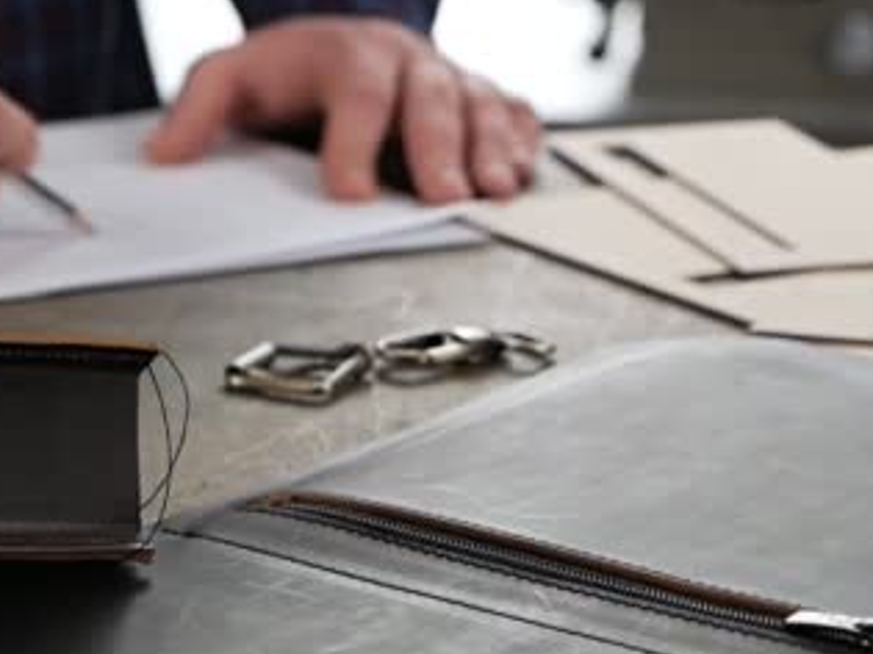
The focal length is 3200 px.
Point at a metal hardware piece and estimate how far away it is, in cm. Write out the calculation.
Location: (464, 350)
Edge pixels: (372, 347), (555, 350)
Span in the image = √((555 - 372)² + (350 - 347)²) = 183 px
Real span ≈ 4.6 cm
Distance = focal length · real span / span in the image = 3200 · 4.6 / 183 = 80.4 cm
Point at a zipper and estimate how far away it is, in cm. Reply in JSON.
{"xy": [616, 583], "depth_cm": 62.8}
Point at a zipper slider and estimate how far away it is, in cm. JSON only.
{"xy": [854, 630], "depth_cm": 60.4}
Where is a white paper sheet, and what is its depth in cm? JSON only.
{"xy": [137, 225], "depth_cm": 94.2}
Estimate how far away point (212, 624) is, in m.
0.62
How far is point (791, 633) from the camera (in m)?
0.61
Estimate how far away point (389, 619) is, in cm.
61.9
